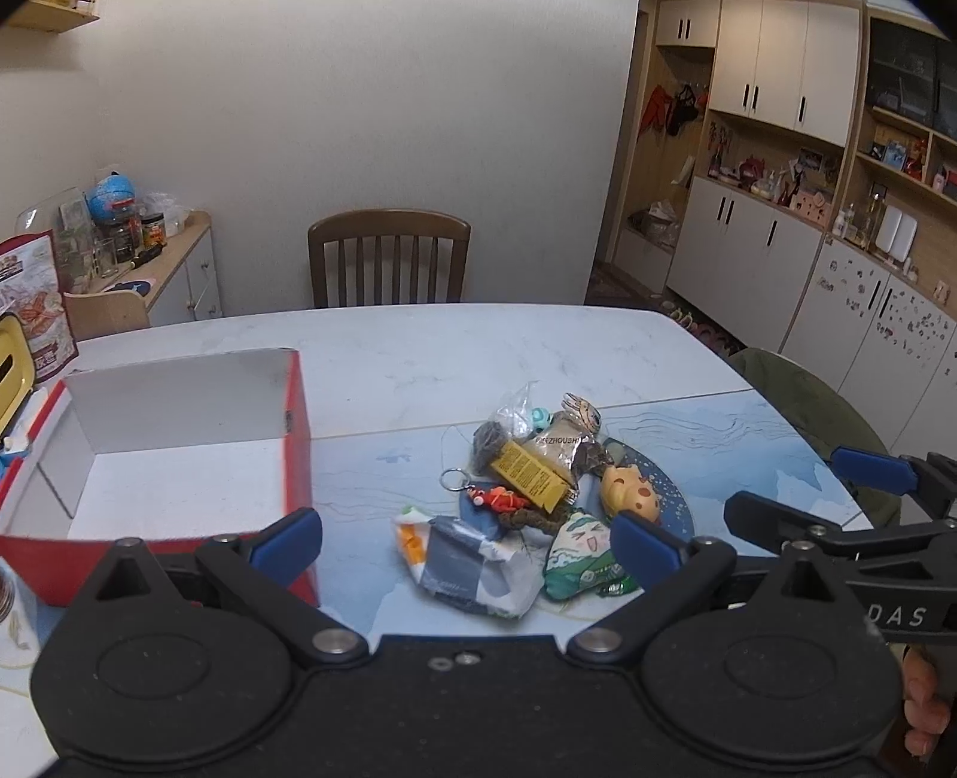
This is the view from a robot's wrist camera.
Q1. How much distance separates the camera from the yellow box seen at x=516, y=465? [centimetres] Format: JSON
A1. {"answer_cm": 41.3}

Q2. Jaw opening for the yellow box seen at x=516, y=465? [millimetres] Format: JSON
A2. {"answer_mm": 33}

